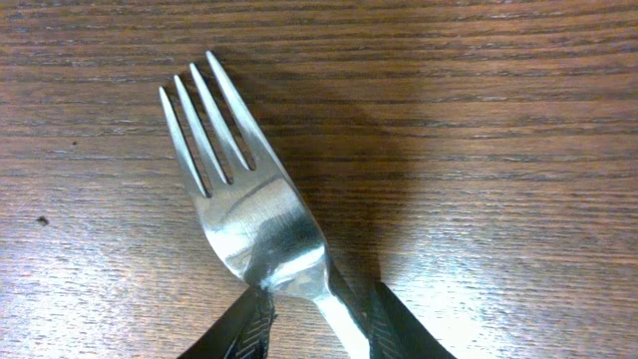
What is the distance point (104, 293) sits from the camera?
0.357ft

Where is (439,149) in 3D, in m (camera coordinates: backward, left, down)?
(-0.085, -0.033, -0.008)

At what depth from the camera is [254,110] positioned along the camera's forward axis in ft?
0.289

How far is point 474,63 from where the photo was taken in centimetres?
8.0

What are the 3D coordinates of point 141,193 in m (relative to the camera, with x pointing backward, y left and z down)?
(-0.098, 0.053, 0.005)

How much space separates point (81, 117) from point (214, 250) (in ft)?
0.183

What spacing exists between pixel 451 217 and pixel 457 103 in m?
0.031

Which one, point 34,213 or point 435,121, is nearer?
point 435,121

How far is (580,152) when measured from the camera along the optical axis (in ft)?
0.269

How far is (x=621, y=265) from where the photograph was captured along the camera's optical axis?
8.8cm

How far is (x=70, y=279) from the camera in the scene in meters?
0.109

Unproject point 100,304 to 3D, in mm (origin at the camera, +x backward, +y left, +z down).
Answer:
(-110, 74, 43)

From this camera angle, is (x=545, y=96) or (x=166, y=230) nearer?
(x=545, y=96)

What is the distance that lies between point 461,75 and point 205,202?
7.5 cm

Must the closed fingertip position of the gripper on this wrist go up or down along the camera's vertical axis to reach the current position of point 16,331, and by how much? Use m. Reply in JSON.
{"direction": "down", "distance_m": 0.021}

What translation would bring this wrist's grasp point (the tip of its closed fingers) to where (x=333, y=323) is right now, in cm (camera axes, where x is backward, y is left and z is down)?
(-0.2, -0.5, 0.9)

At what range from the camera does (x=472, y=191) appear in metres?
0.087

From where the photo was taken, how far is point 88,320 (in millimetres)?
112

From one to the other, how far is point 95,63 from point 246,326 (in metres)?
0.082

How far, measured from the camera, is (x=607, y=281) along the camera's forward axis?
0.089 meters

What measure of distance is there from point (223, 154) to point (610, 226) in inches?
4.17

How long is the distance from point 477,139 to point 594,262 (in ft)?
0.159

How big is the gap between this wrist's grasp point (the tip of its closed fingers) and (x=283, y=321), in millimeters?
18

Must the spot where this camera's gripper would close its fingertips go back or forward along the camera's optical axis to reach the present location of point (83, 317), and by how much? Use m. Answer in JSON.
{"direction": "forward", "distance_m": 0.017}
